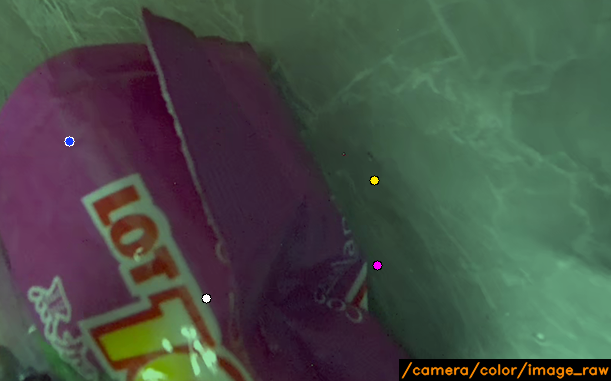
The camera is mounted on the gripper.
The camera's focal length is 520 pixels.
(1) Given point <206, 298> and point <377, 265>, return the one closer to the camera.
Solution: Point <206, 298>.
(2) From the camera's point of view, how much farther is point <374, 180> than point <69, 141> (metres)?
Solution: 0.049 m.
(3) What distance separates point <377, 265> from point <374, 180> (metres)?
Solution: 0.022 m.
